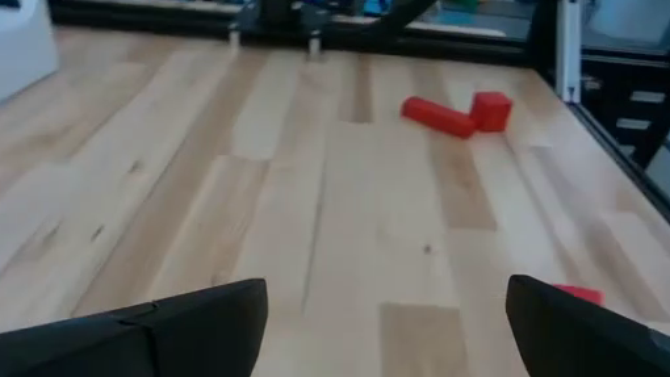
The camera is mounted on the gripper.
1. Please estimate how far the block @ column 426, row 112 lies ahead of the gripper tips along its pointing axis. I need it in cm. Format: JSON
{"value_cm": 34.2}
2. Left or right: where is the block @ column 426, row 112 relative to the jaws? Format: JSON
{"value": "right"}
